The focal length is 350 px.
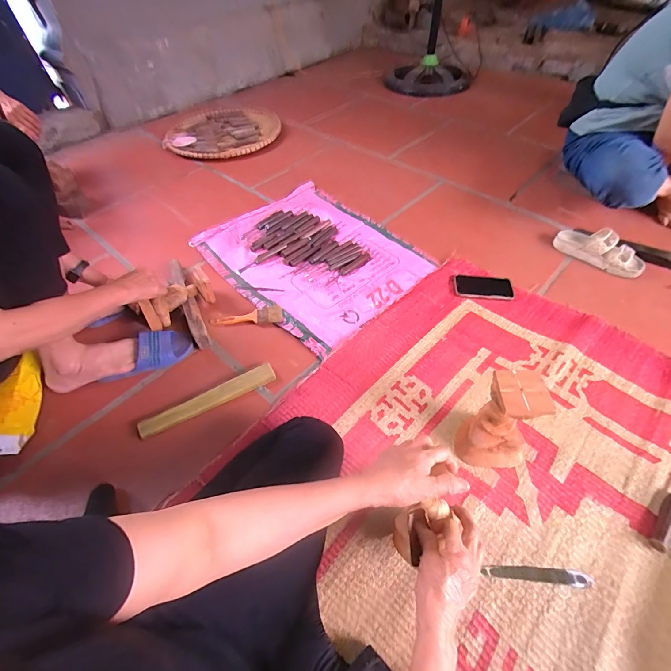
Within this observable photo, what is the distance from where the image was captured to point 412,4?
79.05 inches

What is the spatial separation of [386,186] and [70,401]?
1191 millimetres

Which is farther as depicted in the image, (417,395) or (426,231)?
(426,231)

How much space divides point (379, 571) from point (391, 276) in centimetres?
66.7

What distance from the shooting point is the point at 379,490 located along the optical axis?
42.1 cm

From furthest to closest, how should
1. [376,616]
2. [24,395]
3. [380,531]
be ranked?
[24,395]
[380,531]
[376,616]

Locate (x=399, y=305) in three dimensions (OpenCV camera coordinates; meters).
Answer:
(0.163, -0.077, 0.880)

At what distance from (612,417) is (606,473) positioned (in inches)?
5.05

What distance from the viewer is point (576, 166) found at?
1.075 metres

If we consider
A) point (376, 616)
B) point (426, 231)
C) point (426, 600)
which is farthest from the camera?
point (426, 231)

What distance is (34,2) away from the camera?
3.354ft

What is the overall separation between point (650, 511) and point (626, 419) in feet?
0.576

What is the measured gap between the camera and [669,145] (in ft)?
3.133

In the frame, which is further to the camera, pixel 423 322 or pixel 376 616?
pixel 423 322

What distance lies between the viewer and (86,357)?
73.3cm

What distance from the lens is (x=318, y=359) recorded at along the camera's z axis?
79.5 centimetres

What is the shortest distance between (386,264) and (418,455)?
25.00 inches

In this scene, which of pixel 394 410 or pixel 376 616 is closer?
pixel 376 616

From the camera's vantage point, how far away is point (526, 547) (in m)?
0.566

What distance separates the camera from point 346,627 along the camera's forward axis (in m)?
0.506

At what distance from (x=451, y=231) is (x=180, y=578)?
1.073m

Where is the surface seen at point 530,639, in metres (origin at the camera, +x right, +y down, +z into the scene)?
(0.279, 0.436, 0.498)

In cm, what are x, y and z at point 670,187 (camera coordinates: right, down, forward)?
(96.0, -42.4, 99.6)
